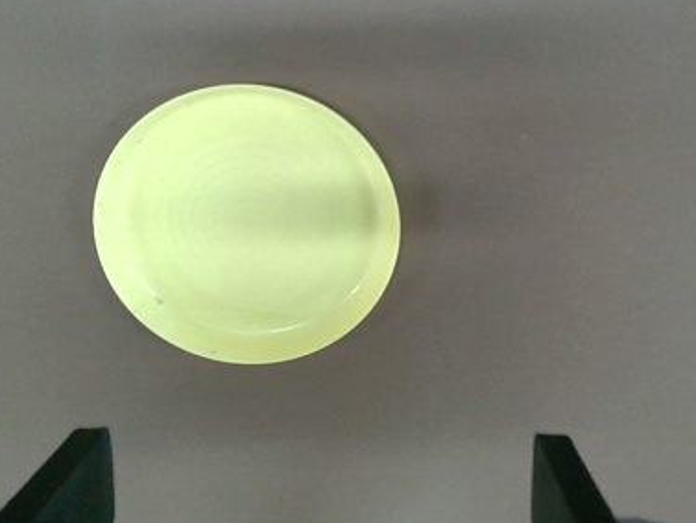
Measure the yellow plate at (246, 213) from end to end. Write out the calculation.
True span ≈ 18.6 cm
Endpoints: (95, 223), (399, 223)
Apparent span = 399 − 95 = 304 px
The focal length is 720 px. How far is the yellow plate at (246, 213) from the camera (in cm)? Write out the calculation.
Distance = focal length × true span ÷ apparent span = 720 × 18.6 ÷ 304 = 44.1 cm
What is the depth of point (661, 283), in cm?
48.0
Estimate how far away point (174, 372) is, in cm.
48.5
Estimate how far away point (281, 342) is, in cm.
46.8
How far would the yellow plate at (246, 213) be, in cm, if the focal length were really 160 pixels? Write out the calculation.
Distance = focal length × true span ÷ apparent span = 160 × 18.6 ÷ 304 = 9.8 cm
